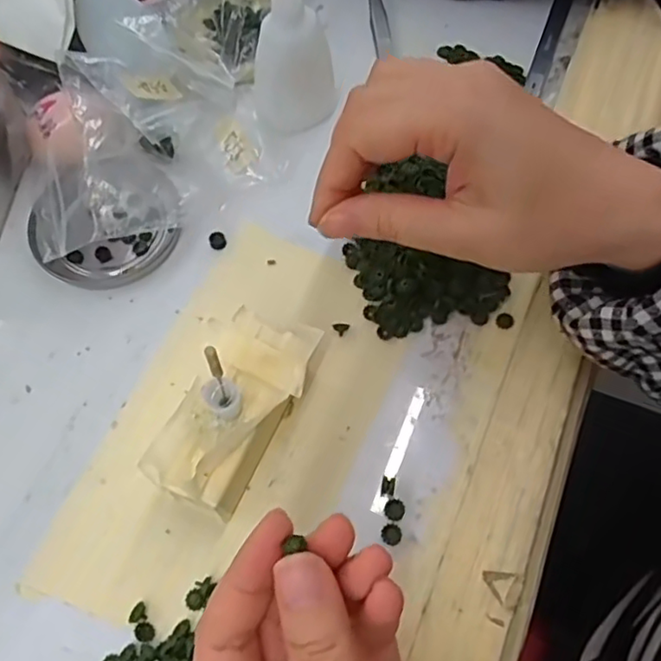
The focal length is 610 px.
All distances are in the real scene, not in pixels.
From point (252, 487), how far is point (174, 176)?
0.584 feet

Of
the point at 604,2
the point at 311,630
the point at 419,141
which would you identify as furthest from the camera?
the point at 604,2

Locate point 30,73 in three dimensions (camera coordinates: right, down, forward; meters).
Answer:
(-0.176, -0.151, 0.358)

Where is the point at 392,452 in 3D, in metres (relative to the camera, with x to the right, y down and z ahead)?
(0.028, 0.056, 0.279)

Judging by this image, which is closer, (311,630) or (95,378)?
(311,630)

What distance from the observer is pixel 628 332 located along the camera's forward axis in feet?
0.801

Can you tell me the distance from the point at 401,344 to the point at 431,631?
12.7 cm

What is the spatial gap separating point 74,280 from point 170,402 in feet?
0.282

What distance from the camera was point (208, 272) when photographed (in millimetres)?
321

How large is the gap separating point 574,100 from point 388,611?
1.024ft

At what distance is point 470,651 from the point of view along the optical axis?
0.245 meters

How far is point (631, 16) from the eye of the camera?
380mm

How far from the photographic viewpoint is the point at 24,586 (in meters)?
0.260

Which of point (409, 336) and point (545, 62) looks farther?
point (545, 62)

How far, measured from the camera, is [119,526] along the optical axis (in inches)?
10.62

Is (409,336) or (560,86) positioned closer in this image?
(409,336)

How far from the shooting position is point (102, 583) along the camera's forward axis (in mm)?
260

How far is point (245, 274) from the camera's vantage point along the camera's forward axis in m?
0.321

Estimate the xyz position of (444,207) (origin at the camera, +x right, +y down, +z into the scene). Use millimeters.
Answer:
(43, -47, 233)

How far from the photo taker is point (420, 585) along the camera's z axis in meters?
0.256

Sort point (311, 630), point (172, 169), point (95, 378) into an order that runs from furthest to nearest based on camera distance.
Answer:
point (172, 169)
point (95, 378)
point (311, 630)

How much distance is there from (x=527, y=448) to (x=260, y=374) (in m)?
0.125

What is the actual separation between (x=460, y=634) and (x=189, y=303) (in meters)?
0.197
